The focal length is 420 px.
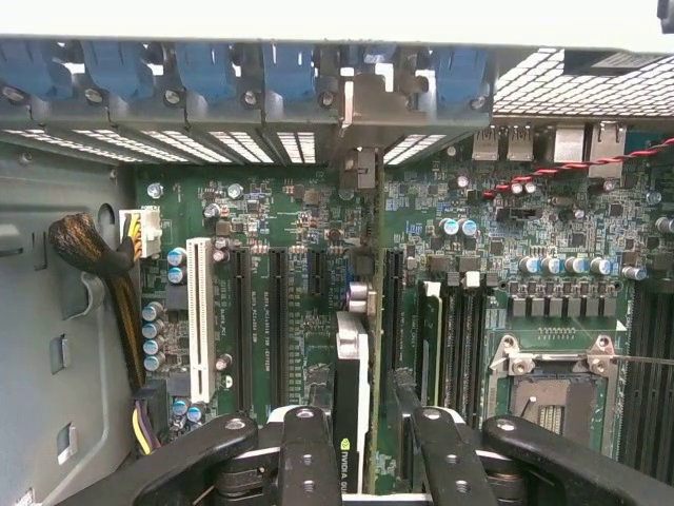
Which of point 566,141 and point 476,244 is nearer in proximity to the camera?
point 566,141

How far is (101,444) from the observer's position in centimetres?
19.8

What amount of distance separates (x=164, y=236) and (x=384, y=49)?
0.542ft

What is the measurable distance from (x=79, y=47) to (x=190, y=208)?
4.81 inches

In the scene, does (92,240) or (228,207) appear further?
(228,207)

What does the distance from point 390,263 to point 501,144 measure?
0.273 feet

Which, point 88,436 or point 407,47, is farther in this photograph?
point 88,436

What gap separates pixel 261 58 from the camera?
105mm

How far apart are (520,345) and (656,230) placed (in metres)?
0.100

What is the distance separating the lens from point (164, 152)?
0.169 metres

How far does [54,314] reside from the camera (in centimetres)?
16.3

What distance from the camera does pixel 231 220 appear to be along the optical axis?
22.1 cm

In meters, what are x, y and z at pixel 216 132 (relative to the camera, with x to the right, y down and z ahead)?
(-0.036, -0.038, 0.126)

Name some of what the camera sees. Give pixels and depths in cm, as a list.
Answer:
- motherboard (294, 316): 22.8 cm
- gpu (351, 402): 15.2 cm

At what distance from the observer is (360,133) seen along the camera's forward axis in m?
0.123

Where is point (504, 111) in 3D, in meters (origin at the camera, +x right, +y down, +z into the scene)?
(0.074, -0.064, 0.180)

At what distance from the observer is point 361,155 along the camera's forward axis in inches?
5.83

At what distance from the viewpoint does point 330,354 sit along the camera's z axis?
0.231m
